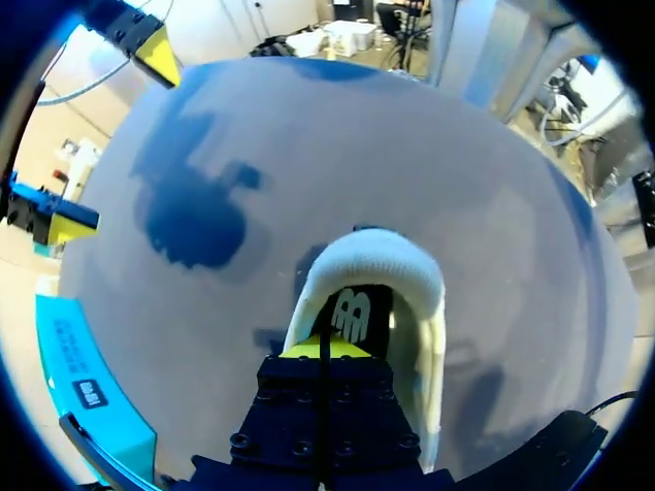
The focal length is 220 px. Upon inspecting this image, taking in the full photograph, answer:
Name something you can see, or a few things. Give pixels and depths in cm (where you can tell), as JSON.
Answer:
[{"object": "dark insole", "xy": [357, 307], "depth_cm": 11.6}, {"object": "white heel collar", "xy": [374, 254]}]

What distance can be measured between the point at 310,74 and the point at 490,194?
289 mm

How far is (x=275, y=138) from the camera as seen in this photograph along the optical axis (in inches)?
8.78

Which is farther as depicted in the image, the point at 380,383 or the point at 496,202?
the point at 496,202

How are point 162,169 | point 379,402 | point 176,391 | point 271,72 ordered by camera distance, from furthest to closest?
point 271,72 → point 162,169 → point 176,391 → point 379,402

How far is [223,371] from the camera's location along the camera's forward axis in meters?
0.167

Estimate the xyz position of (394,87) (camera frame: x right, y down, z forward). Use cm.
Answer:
(9.1, -21.5, 22.8)

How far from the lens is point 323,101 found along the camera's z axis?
0.758 ft

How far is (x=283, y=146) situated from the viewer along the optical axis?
21.8 centimetres

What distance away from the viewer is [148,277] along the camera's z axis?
203mm

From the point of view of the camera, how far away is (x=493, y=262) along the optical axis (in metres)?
0.162

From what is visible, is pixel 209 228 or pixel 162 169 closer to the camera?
pixel 209 228

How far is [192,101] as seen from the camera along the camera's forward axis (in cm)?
28.2

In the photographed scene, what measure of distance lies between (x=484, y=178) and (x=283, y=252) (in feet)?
0.730

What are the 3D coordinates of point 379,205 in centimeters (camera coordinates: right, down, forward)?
(4.6, -3.5, 18.9)

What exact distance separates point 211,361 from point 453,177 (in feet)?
0.994

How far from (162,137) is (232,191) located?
0.787 feet

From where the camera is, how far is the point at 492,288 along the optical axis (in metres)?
0.157
